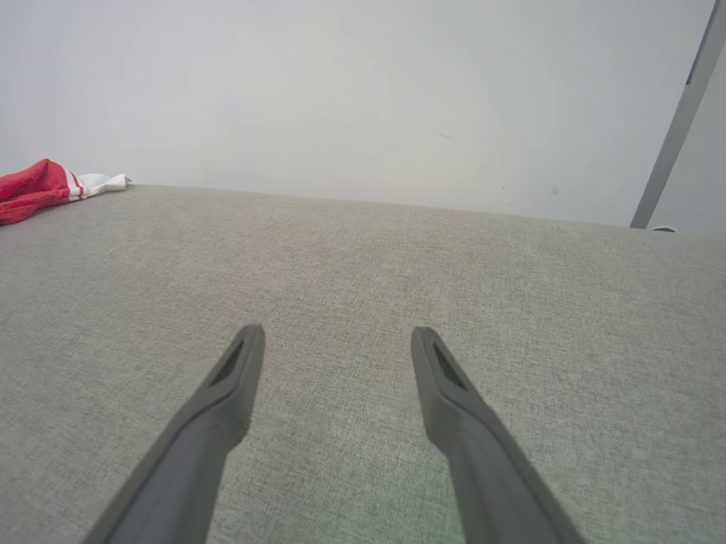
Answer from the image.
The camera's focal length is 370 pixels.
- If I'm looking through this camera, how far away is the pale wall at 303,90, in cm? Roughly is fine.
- Looks like 53 centimeters.
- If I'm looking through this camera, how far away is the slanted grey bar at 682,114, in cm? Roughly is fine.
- Looks like 44 centimeters.
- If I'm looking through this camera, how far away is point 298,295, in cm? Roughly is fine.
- Looks like 23 centimeters.
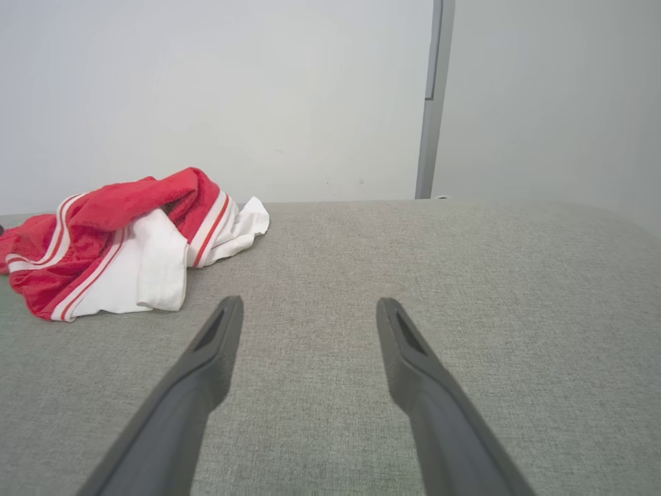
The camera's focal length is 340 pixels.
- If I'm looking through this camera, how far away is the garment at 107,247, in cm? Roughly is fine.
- Looks like 30 centimeters.
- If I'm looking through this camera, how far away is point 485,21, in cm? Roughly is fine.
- Looks like 53 centimeters.
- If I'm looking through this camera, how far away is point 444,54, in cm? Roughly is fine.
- Looks like 55 centimeters.
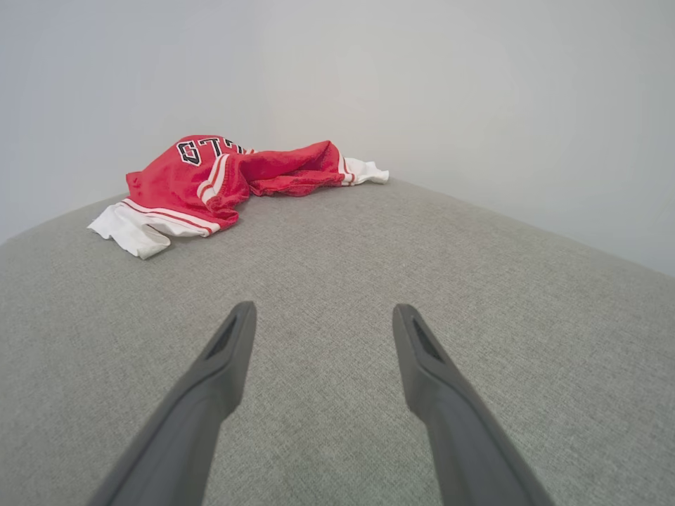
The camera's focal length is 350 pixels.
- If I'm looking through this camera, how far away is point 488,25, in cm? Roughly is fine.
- Looks like 49 centimeters.
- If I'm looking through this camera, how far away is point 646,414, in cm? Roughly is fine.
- Looks like 18 centimeters.
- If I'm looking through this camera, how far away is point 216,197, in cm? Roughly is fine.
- Looks like 35 centimeters.
